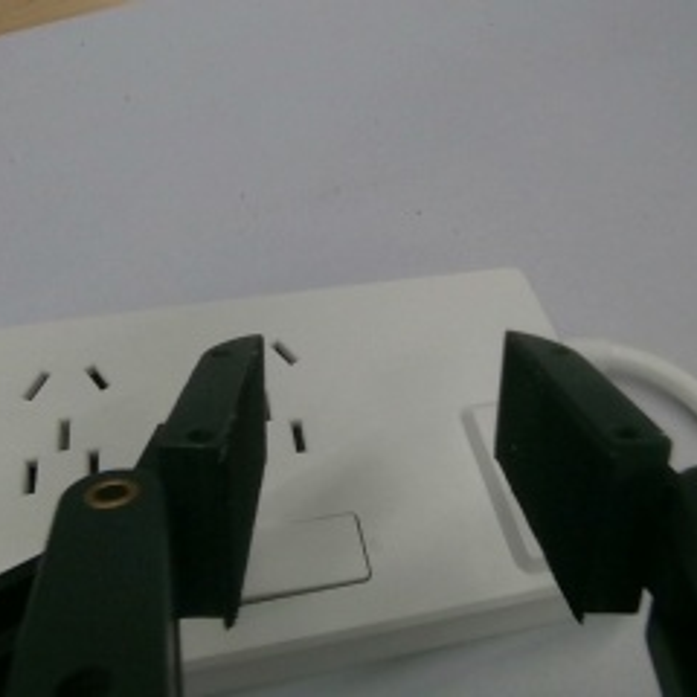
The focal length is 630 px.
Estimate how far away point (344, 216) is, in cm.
22.1
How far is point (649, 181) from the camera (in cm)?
24.0
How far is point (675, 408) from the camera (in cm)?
17.6
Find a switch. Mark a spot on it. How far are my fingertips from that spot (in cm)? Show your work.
Where the fingertips would meet: at (373, 390), depth ~ 11.4 cm
Switch: at (306, 556), depth ~ 12.3 cm
Ahead = object depth - fingertip depth = 12.3 - 11.4 = 0.9 cm
Right of the fingertips ~ -1.2 cm
Down from the fingertips ~ 3.3 cm
Straight-line distance = sqrt(ahead**2 + right**2 + down**2) = sqrt(0.9**2 + (-1.2)**2 + 3.3**2) = 3.6 cm
